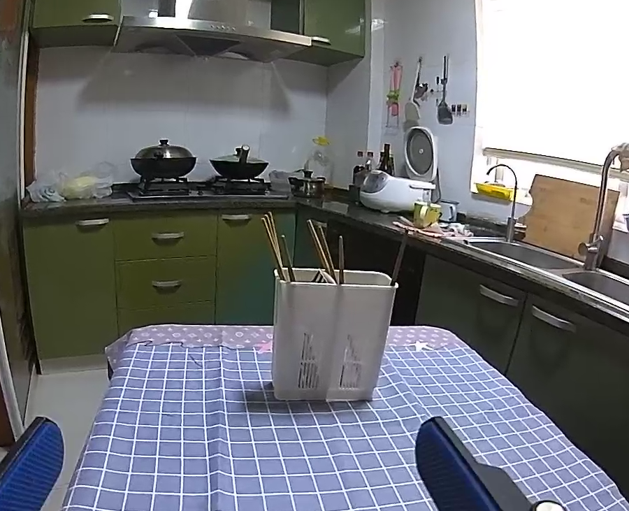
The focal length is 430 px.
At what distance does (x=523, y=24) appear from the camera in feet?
5.031

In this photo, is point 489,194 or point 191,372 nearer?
point 191,372

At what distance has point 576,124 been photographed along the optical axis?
1.410 m

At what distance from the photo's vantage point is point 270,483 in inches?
14.77

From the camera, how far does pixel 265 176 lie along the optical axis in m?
2.571

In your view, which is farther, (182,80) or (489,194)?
(182,80)

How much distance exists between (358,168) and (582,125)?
1.238 metres

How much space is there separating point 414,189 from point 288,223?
2.089 ft

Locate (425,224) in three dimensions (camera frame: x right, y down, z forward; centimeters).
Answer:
(39.7, -11.3, 149.3)

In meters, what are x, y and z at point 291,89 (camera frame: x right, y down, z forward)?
(-0.115, -1.047, 2.569)

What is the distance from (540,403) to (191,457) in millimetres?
933

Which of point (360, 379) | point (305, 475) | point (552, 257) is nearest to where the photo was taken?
point (305, 475)

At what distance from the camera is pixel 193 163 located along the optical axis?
2.020 metres

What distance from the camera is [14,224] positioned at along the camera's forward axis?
1.469 metres

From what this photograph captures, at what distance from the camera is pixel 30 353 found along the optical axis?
1609 mm

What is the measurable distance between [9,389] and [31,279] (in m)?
0.633

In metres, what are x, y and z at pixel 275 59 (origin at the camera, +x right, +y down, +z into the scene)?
(-0.192, -1.166, 2.369)

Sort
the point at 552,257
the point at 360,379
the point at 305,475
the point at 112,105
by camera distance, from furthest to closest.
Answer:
the point at 112,105 > the point at 552,257 > the point at 360,379 > the point at 305,475

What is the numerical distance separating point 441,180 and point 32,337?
6.915ft

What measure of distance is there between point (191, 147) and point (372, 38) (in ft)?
4.022

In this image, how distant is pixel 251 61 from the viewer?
239.7 cm

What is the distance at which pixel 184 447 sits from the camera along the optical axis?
41.1 centimetres
